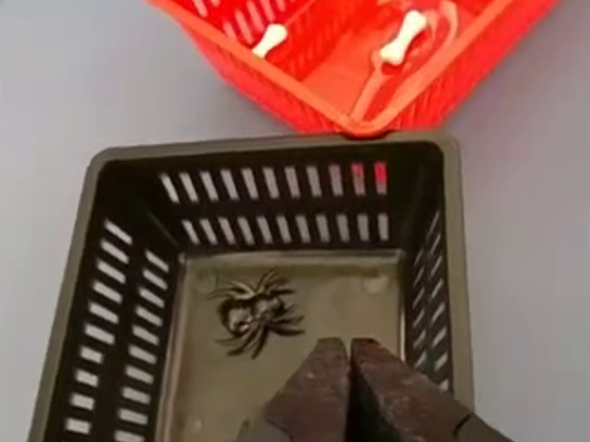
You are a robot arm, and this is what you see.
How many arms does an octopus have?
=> Eight arms
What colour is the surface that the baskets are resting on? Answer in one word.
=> Gray
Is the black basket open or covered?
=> The black basket is open at the top.
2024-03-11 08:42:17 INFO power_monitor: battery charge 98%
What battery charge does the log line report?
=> 98%
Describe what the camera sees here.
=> Two plastic baskets with slotted sides sit on a plain surface, a black one with a toy spider inside and a red one holding white bone-shaped pieces. Dark gripper fingers reach in from the bottom edge of the picture.
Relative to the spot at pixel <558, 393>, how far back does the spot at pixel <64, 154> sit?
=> 8.0 centimetres.
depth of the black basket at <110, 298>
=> 18.3 centimetres.
